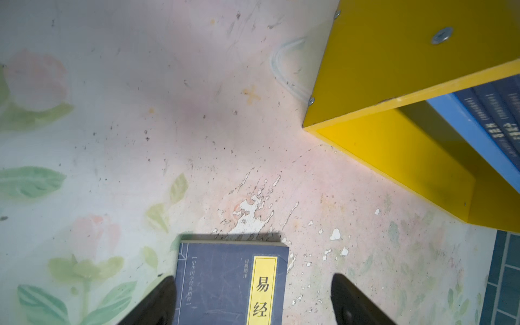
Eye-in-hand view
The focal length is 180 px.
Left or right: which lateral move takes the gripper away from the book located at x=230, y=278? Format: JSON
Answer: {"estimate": "right"}
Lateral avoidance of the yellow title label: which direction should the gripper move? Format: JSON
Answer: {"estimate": "left"}
